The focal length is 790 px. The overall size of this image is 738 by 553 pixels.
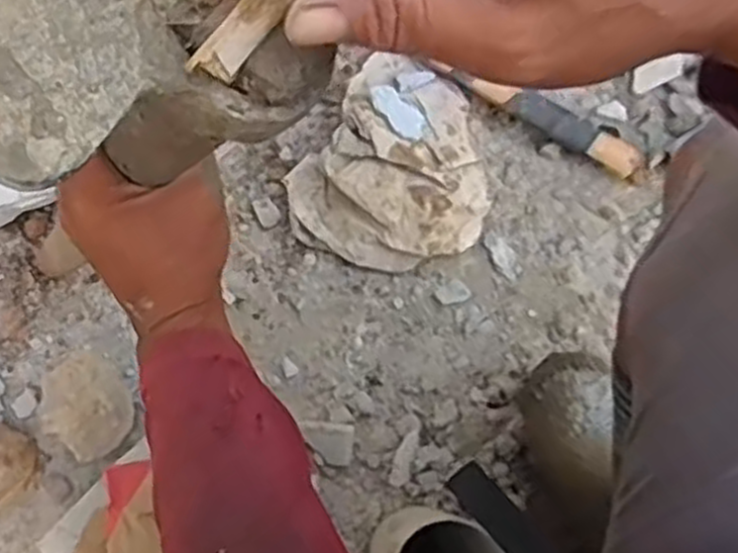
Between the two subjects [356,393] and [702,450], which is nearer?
[702,450]

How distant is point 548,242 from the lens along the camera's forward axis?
85.3cm

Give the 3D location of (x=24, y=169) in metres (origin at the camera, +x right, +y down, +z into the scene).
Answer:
(-0.109, -0.034, 0.234)

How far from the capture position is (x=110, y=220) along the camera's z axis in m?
0.384

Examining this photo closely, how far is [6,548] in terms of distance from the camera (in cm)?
70.4

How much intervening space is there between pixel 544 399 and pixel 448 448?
96 mm

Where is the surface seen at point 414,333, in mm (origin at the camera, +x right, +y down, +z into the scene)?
(37, 53, 807)

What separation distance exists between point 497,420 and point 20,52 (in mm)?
619

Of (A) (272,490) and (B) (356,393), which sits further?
(B) (356,393)

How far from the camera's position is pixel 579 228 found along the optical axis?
2.837 ft

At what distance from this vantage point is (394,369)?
798 mm

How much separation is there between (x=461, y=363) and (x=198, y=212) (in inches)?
17.89

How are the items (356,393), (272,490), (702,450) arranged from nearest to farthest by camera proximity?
(272,490) < (702,450) < (356,393)

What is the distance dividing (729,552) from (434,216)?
40.6cm

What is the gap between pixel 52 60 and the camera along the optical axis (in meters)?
0.240

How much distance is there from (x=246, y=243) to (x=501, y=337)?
262 millimetres

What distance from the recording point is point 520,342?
2.696 ft

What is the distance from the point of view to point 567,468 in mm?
728

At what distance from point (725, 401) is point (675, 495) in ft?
0.193

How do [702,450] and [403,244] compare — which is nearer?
[702,450]

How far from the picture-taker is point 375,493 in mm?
759

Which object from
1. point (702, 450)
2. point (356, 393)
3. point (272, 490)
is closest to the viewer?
point (272, 490)

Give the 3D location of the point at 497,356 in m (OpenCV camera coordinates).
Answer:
(0.113, 0.073, 0.815)
